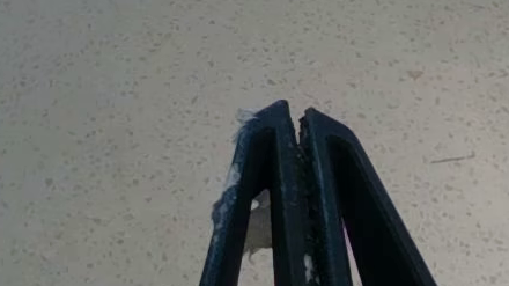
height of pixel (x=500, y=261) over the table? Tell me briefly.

It's 0.0 cm up.

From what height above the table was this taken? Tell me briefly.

The camera is at 36.1 cm.

